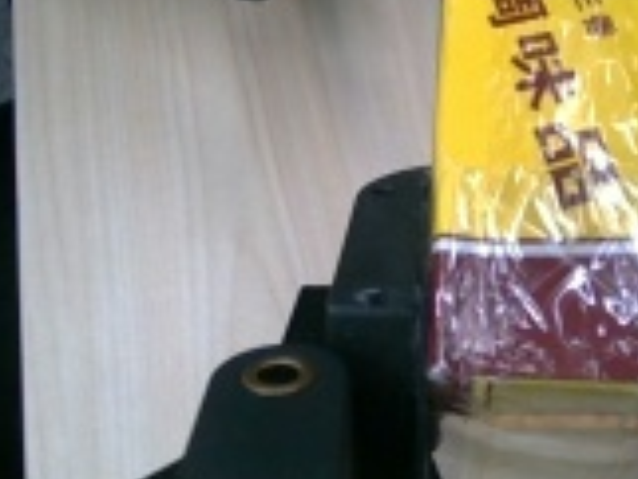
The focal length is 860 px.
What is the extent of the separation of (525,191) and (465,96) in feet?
0.04

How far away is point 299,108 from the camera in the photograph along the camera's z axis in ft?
0.96

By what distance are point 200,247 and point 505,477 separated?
19.6cm

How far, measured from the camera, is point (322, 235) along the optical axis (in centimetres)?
27.1

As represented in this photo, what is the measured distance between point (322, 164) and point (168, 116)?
2.28 inches

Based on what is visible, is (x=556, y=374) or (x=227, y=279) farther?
(x=227, y=279)

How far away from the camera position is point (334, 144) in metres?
0.28

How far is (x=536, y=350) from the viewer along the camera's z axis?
7.1cm

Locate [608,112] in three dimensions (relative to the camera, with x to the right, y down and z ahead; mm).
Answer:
(28, -12, 79)

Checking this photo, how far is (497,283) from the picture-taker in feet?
0.24

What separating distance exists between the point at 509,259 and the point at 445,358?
11mm

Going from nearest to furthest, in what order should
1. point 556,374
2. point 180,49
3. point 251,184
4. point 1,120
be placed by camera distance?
point 556,374 < point 251,184 < point 180,49 < point 1,120

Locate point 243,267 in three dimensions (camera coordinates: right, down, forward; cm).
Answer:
(-2.2, 0.8, 27.1)

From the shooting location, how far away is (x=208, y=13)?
31.8cm

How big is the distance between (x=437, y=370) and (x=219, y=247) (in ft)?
0.68

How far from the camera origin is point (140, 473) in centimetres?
25.1

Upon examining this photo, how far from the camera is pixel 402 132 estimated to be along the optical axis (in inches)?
11.08

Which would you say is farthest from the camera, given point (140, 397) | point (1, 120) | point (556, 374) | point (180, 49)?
point (1, 120)

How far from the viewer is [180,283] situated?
0.27 m

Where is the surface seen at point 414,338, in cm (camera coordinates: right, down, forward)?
(0.9, 0.9, 7.6)

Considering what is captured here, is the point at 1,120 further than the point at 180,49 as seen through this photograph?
Yes

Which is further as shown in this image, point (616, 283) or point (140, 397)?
point (140, 397)
